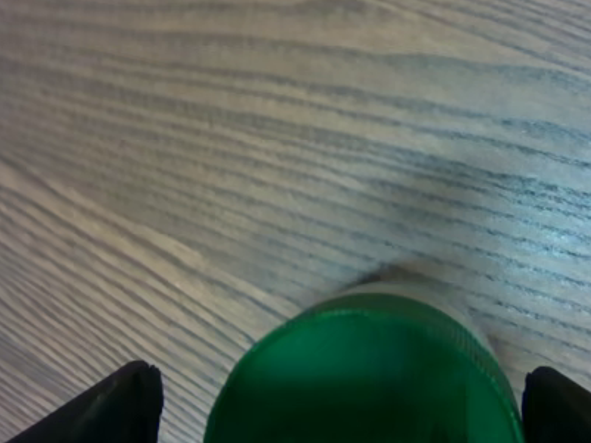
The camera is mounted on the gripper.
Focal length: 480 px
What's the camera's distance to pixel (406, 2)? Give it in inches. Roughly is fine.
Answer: 7
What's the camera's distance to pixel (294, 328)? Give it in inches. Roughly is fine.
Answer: 4
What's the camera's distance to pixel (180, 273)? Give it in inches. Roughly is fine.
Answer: 8
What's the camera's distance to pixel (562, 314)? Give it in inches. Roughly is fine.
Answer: 6
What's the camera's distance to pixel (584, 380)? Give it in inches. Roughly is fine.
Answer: 6
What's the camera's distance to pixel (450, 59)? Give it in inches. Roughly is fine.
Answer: 7
